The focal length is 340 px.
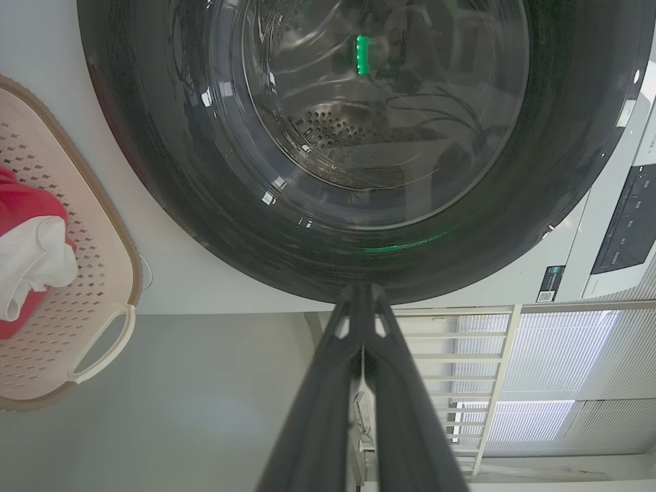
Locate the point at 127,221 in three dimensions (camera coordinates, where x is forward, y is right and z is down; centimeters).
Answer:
(46.6, -26.4, -3.2)

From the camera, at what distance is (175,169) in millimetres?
367

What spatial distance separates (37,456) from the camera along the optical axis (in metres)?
0.466

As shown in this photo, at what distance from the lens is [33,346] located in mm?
412

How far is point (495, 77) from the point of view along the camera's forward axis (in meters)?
0.313

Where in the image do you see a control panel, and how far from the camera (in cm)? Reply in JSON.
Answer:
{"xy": [641, 212], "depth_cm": 37.6}

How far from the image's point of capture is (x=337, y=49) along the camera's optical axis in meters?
0.354

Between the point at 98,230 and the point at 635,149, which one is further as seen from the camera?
the point at 98,230

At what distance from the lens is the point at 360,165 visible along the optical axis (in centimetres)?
41.0

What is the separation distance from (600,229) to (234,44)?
482mm

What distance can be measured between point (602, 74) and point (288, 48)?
0.974 ft

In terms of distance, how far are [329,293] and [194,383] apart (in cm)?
58.8

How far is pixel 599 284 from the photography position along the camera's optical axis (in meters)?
0.437

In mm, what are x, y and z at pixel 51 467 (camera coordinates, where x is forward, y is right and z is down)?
(481, -400, 320)

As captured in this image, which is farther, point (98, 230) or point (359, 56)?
point (98, 230)

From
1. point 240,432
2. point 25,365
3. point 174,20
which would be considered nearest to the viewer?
point 174,20

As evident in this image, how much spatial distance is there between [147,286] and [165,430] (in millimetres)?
379

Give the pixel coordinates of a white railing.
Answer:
(500,378)

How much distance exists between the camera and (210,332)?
0.910 metres
